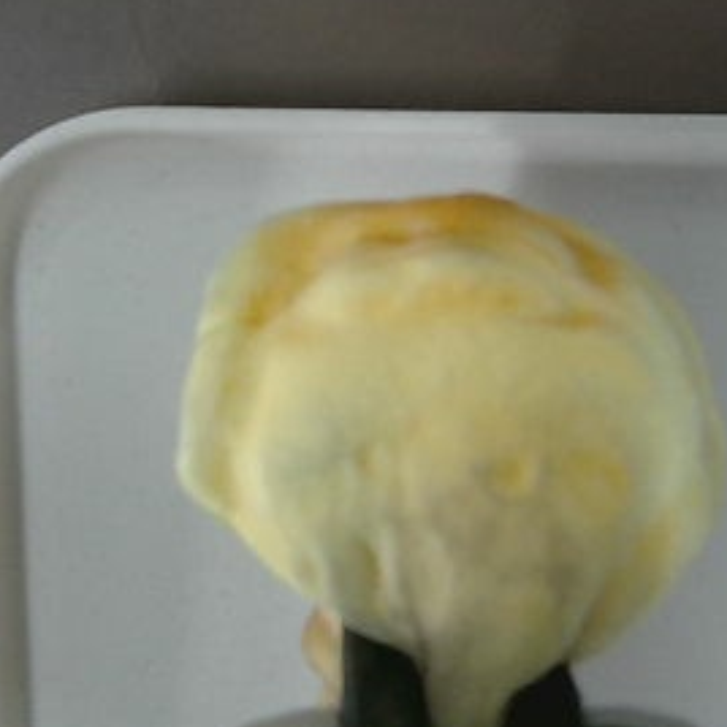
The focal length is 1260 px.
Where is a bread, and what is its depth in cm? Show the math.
Location: (448, 419)
Endpoints: (301, 212), (606, 640)
Apparent span = √((606 − 301)² + (640 − 212)²) = 526 px
True span ≈ 5.7 cm
Distance from the camera = focal length × true span / apparent span = 1260 × 5.7 / 526 = 13.7 cm
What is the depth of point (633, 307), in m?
0.139
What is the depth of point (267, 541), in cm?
13.2
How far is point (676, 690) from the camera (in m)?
0.222
